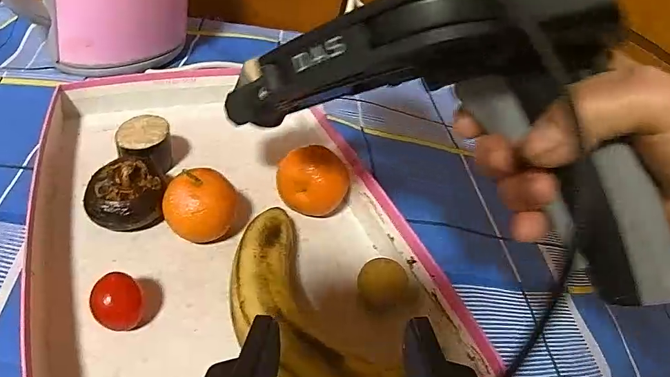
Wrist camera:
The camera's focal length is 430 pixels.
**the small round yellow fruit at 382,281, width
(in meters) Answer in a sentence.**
Measured across, the small round yellow fruit at 382,281 comes to 0.026 meters.

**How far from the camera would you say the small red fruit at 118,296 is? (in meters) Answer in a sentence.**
The small red fruit at 118,296 appears at a camera distance of 0.159 meters.

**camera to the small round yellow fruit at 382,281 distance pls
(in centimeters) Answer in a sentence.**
From where the picture was taken, the small round yellow fruit at 382,281 is about 20.6 centimeters away.

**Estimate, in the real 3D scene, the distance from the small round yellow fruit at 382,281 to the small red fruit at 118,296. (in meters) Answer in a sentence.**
A straight line from the small round yellow fruit at 382,281 to the small red fruit at 118,296 would be 0.123 meters long.

